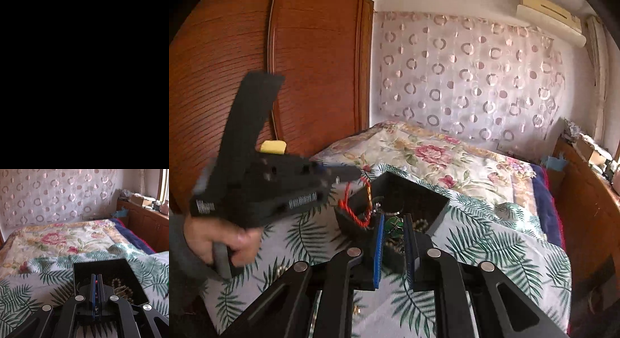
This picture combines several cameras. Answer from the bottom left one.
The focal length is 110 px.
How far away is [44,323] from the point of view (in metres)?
0.05

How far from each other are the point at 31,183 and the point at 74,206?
3.106 ft

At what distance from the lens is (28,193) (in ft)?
4.79

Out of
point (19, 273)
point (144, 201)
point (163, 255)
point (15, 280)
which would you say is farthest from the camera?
point (144, 201)

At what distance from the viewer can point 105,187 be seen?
5.649 feet

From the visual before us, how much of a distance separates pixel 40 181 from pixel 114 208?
161.1 centimetres

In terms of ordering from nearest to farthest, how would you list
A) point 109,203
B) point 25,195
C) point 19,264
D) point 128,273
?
point 128,273, point 19,264, point 25,195, point 109,203

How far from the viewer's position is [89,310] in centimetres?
7.0

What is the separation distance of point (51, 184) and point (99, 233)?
1283mm

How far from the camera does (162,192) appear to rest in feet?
4.18

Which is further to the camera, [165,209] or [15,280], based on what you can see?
[165,209]

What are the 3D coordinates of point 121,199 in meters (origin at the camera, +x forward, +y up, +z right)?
(1.846, 1.098, 0.739)

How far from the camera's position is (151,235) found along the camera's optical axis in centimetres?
133.2

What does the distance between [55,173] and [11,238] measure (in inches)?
51.27

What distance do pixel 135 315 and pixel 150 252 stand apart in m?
0.92

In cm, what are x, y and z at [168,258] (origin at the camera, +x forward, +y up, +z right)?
(32.0, -2.0, 33.0)

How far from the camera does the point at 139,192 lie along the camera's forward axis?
5.250 feet

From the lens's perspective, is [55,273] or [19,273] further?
[19,273]

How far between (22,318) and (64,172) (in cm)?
198.7

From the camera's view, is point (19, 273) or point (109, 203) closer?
point (19, 273)

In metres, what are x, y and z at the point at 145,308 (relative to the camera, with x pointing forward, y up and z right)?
(0.059, -0.040, 0.042)

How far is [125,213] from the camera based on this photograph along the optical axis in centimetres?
170.9

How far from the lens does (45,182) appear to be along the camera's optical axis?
1440 mm
